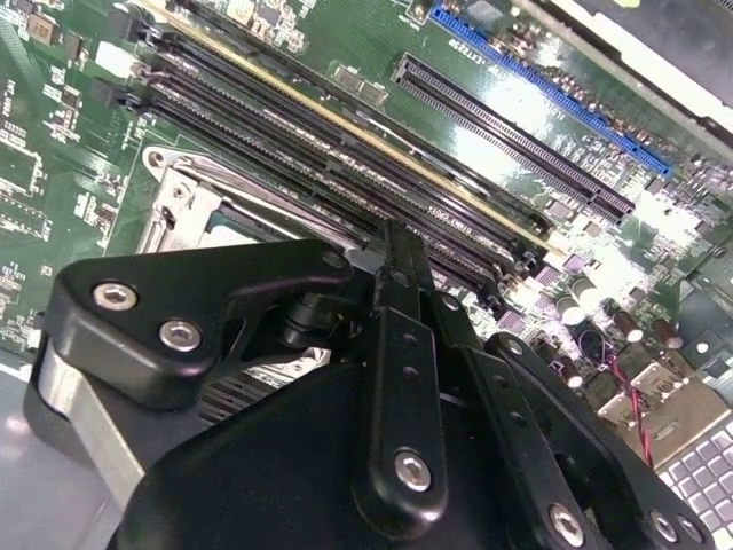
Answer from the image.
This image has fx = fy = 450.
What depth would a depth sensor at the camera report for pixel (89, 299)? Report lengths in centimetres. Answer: 6.8 cm.
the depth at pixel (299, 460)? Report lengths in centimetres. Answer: 6.4 cm.
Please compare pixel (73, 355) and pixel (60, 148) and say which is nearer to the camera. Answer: Pixel (73, 355).
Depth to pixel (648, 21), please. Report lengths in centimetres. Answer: 7.3 cm.
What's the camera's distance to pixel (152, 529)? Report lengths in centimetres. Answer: 4.9 cm.
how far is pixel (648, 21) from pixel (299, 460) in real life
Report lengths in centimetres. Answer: 8.8 cm.
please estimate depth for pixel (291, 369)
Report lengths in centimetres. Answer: 19.5 cm.
